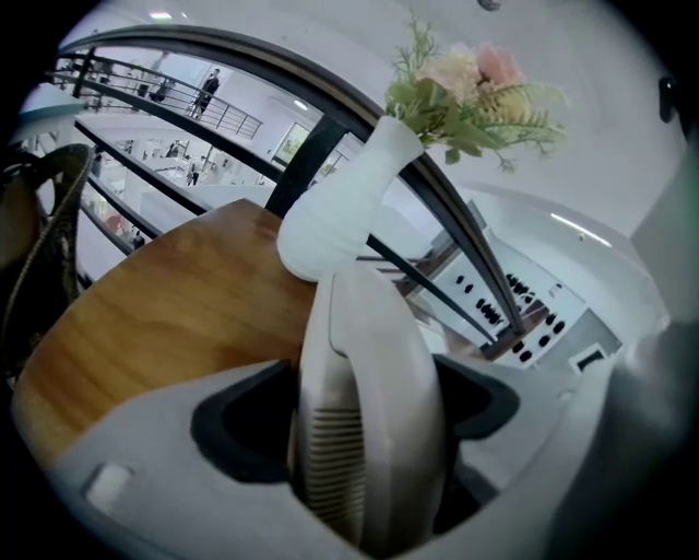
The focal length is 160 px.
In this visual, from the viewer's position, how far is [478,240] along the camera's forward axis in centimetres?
45.2

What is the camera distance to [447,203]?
14.69 inches

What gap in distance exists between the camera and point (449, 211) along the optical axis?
0.39m

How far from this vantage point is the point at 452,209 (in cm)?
38.3

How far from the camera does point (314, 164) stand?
0.32 meters
